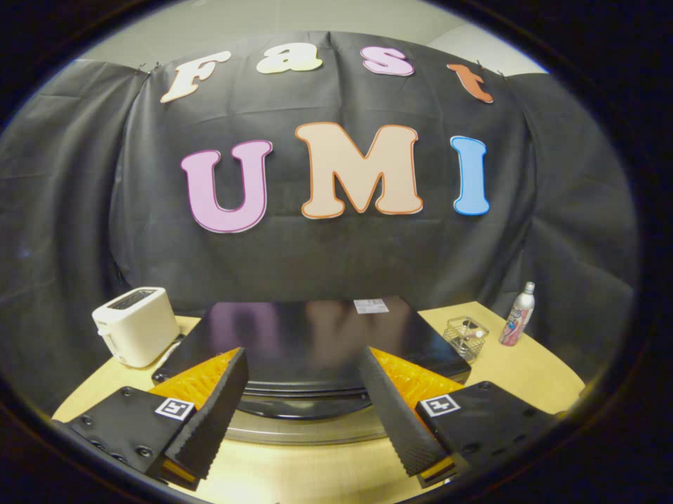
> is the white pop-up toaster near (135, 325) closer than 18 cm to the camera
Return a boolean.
False
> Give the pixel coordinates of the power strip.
I can't see the power strip here.
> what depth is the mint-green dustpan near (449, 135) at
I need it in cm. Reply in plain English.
I don't see the mint-green dustpan anywhere in the frame.
